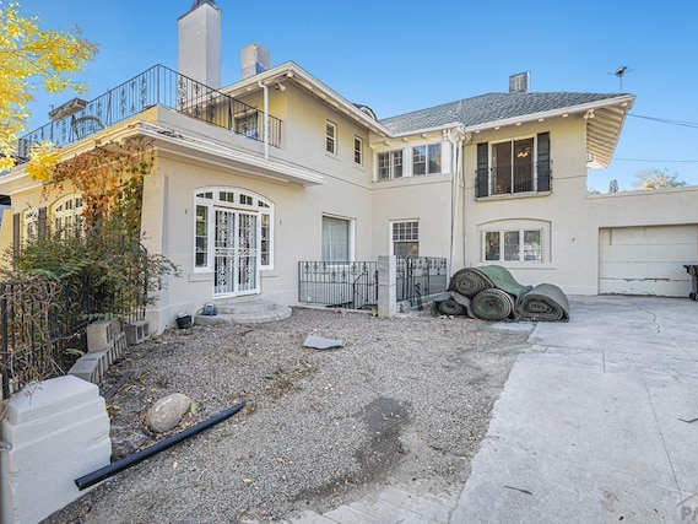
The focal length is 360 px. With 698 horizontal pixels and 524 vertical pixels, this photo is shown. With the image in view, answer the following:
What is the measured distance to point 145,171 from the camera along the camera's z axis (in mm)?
6657

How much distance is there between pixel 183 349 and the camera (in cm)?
516

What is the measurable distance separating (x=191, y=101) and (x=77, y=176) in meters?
4.05

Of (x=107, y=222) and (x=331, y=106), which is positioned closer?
(x=107, y=222)

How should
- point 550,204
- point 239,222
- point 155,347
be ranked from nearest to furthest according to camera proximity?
point 155,347 → point 239,222 → point 550,204

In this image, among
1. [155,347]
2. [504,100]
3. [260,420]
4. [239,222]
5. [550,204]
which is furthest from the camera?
[504,100]

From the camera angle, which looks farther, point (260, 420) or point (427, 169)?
point (427, 169)

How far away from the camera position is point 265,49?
40.2 ft

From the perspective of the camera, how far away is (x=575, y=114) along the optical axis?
1153 cm

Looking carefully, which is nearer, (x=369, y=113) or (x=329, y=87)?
(x=329, y=87)

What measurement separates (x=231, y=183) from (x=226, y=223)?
913 millimetres

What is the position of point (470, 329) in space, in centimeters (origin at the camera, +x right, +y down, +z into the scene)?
(231, 129, 701)

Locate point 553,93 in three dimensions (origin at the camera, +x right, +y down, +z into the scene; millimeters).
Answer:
(7269, -5984, 13204)

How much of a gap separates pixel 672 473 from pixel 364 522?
2.07 m

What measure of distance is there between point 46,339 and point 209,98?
29.7 feet

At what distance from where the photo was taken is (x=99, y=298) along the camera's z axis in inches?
184

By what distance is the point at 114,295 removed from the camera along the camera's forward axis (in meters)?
4.76

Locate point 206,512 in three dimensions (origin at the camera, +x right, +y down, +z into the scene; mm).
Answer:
(-832, 1460, 2066)

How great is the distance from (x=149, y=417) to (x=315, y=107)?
9.62m

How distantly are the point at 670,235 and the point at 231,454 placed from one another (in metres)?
13.9

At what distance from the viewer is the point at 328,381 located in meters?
4.16

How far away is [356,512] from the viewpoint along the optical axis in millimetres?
2078

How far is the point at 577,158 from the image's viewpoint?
1166 cm
